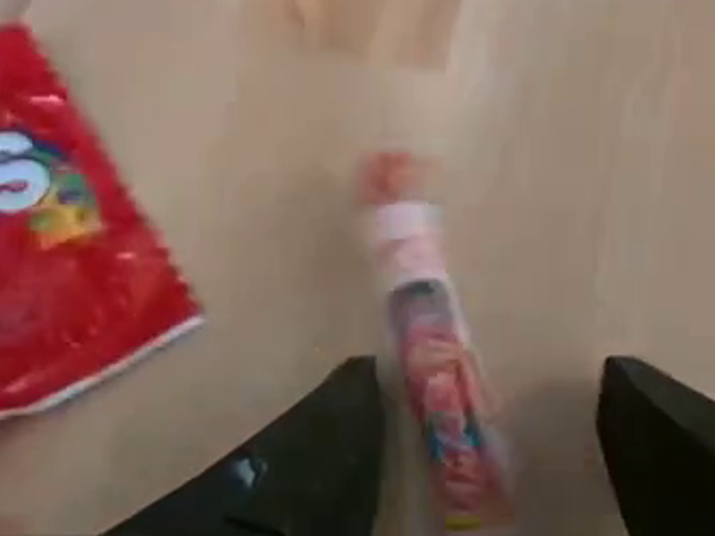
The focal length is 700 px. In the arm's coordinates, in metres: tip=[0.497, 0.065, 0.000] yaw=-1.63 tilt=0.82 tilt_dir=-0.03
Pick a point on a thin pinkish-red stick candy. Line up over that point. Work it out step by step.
Thin pinkish-red stick candy: at (444, 401)
Where the gripper would land: (510, 401)
Error right in the picture ≈ -0.011 m
Error up in the picture ≈ -0.001 m
Picture right, in the arm's axes = (cos(yaw), sin(yaw)) = (cos(-1.63), sin(-1.63)) = (-0.059, -0.998)
Picture up, in the arm's axes = (-sin(yaw), cos(yaw)) = (0.998, -0.059)
Move = error right × picture right + error up × picture up = -0.011 × (-0.059, -0.998) + (-0.001) × (0.998, -0.059) = (0.000, 0.011) m
Target = tip + move = (0.497, 0.065) + (0.000, 0.011) = (0.497, 0.076) m
Distance to move = √(0.000² + 0.011²) = 0.011 m
Already lined up (within 0.02 m)? 0.011 < 0.02, so yes
